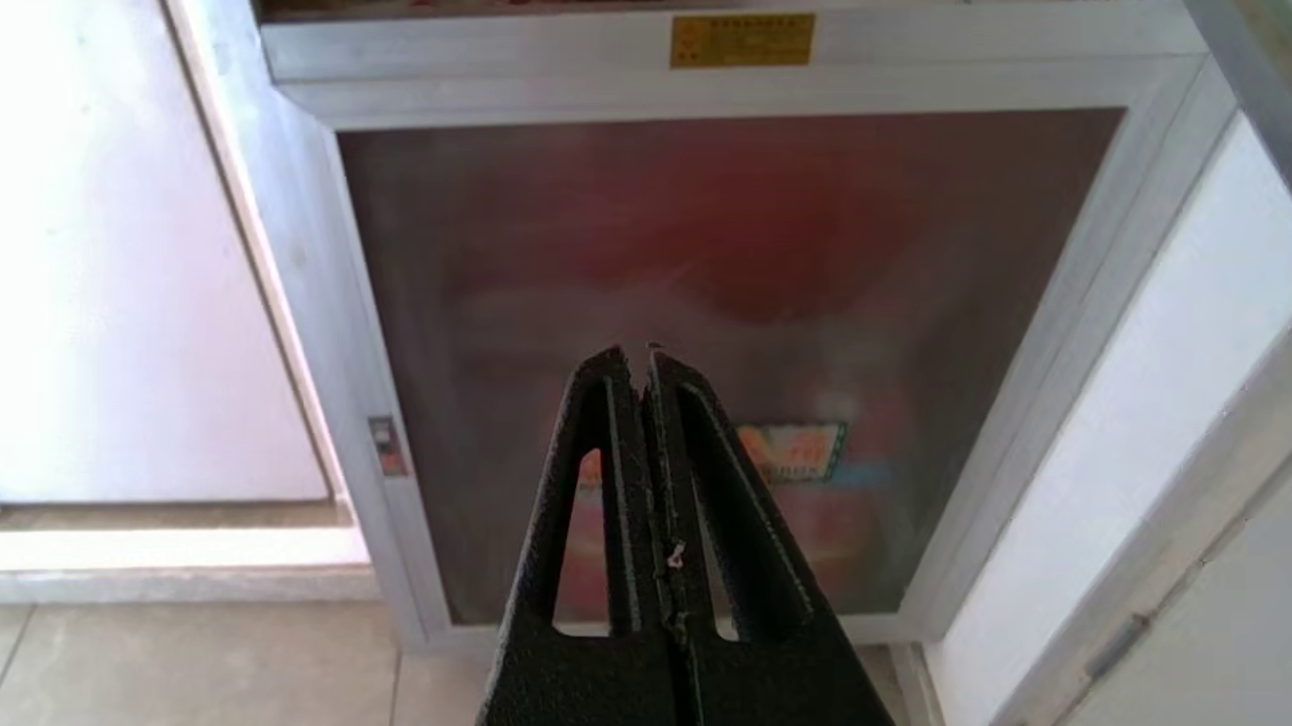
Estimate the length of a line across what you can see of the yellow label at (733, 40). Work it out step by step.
True size ≈ 9.0 cm
Edges: (671, 42), (810, 39)
Apparent size = sqrt((810 - 671)^2 + (42 - 39)^2) = 139 px
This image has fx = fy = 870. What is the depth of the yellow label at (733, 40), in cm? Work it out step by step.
Distance = focal length * true size / apparent size = 870 * 9.0 / 139 = 56.3 cm
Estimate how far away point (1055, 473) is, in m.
0.84
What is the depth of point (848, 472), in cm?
87.8
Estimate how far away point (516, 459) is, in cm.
86.4
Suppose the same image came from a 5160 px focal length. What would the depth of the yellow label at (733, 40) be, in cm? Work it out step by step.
Distance = focal length * true size / apparent size = 5160 * 9.0 / 139 = 334.1 cm
